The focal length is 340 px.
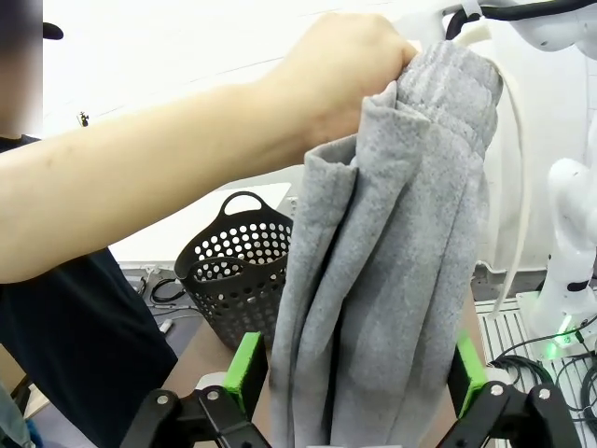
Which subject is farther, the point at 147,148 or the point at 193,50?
the point at 193,50

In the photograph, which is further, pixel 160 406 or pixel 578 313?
pixel 578 313

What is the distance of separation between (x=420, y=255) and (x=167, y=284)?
2713 millimetres

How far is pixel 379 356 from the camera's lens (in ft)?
0.374

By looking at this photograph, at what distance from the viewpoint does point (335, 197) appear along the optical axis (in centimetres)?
10.2

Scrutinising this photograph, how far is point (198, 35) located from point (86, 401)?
1.830m

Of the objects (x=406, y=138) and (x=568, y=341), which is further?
(x=568, y=341)

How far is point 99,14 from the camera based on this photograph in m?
1.625

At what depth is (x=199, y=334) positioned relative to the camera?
2.273ft

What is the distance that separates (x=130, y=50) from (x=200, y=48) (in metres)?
0.518

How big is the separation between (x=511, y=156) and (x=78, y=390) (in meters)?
1.980

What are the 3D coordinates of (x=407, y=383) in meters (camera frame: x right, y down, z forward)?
(0.042, 0.060, 0.118)

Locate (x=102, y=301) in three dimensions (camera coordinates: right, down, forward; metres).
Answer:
(-0.345, 0.127, 0.516)

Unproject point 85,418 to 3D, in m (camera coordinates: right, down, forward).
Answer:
(-0.379, 0.336, 0.446)

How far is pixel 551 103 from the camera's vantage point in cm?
132.4

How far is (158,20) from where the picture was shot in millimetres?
1612

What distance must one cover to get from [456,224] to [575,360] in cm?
79.9

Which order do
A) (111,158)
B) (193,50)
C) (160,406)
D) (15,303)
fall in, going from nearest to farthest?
(160,406)
(111,158)
(15,303)
(193,50)

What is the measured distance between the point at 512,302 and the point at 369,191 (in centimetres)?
90.0

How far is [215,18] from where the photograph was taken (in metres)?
1.563

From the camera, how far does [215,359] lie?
0.622 meters

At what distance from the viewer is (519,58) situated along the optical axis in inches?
50.27

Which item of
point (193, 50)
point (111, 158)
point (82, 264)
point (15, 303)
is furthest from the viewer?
point (193, 50)
